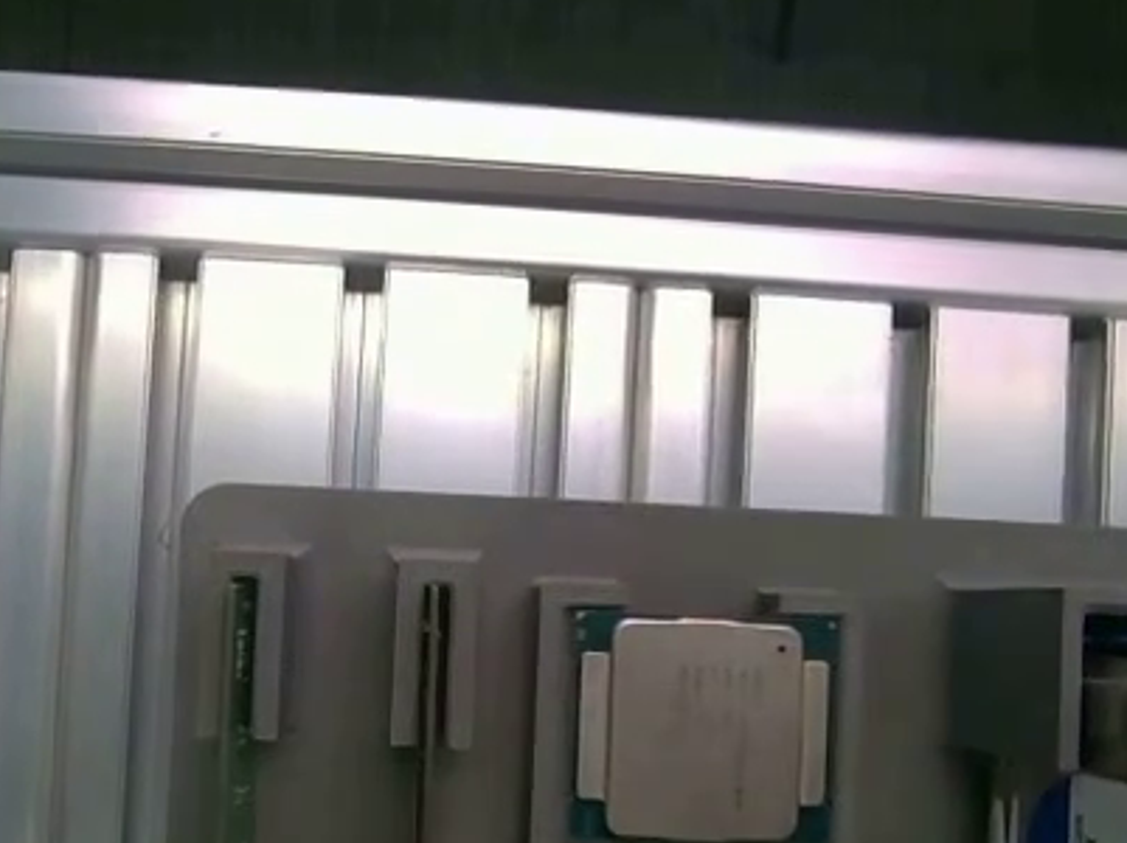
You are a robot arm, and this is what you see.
In camera coordinates, the square silver CPU chip at pixel (x=704, y=740) has a depth of 21.5 cm.
The square silver CPU chip at pixel (x=704, y=740) measures 3.7 cm across.
